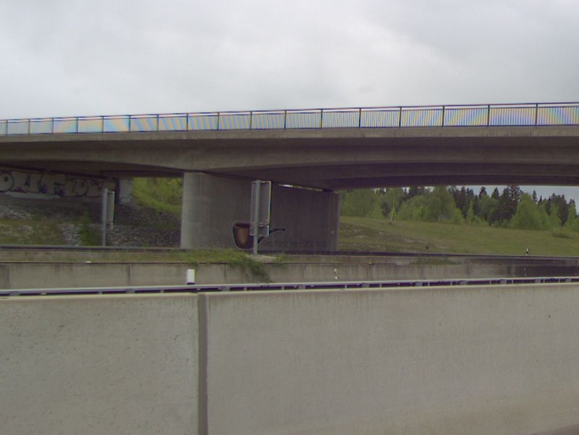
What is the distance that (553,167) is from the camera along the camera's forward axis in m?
37.2

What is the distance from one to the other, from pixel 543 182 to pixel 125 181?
1588 inches

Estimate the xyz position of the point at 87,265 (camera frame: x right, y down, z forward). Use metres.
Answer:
(-6.21, 1.48, 21.81)

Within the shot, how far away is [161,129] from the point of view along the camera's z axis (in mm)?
44908

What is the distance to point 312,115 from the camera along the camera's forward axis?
3834 centimetres

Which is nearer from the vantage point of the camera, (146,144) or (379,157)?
(379,157)

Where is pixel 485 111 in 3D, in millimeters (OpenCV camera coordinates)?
(10175, -5325, 32704)

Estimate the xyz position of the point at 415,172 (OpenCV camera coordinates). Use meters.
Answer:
(8.30, -2.89, 42.15)

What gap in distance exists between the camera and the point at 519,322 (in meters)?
4.79

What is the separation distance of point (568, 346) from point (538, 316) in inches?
16.8

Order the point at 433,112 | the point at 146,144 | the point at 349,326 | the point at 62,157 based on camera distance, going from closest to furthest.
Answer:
the point at 349,326 → the point at 433,112 → the point at 146,144 → the point at 62,157

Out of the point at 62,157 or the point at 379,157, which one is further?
the point at 62,157

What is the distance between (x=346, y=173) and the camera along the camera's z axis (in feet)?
148

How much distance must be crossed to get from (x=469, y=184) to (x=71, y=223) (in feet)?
95.1

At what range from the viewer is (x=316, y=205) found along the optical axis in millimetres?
50693

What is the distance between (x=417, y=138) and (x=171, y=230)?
26532 millimetres

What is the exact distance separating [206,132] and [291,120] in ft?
20.1

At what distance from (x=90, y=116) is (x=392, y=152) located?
2239cm

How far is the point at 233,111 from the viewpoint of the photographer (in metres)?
41.6

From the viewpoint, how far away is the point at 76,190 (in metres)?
63.5

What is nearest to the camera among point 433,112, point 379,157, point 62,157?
point 433,112

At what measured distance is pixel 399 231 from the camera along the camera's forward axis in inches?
2759

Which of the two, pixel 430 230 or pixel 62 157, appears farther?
pixel 430 230
